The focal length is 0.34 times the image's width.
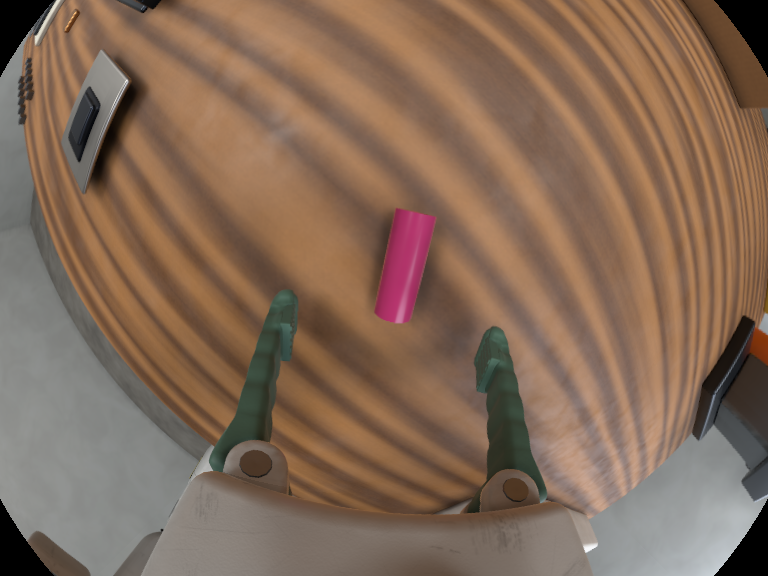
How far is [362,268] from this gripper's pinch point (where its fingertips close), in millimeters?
47

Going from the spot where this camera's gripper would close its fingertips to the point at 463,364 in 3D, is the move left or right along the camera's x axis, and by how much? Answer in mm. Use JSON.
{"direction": "right", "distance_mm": 62}

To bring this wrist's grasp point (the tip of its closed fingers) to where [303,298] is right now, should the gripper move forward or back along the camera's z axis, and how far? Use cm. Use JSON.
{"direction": "forward", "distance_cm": 1.9}

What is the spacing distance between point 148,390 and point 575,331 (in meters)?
2.62

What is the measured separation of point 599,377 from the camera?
0.21 m

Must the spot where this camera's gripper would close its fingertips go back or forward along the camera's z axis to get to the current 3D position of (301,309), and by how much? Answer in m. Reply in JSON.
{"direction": "forward", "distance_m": 0.022}

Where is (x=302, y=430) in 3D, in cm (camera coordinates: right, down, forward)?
(-8.7, 15.2, 24.4)

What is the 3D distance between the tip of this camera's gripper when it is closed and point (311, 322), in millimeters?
66

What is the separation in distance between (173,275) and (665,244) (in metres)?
0.49

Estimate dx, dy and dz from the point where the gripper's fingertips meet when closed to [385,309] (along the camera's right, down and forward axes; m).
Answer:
(-0.003, -0.015, -0.007)

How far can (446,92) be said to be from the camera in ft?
0.46

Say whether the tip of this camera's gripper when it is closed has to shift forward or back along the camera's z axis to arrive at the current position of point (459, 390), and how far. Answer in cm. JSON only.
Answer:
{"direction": "forward", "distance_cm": 4.3}

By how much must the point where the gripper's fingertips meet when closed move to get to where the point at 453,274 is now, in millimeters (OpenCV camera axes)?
(45, -38, 9)

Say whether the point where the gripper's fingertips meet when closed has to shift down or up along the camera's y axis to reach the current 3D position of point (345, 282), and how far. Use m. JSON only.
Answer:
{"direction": "up", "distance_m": 0.032}

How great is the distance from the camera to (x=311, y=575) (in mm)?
25

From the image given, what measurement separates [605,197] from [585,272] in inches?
2.64

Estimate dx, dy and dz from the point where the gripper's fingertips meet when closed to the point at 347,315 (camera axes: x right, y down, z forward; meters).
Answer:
(-0.032, -0.007, 0.022)

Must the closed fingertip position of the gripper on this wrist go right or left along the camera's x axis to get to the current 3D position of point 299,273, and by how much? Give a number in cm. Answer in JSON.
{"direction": "left", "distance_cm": 6.6}

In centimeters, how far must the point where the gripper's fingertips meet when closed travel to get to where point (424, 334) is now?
3.7

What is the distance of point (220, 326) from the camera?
0.676ft
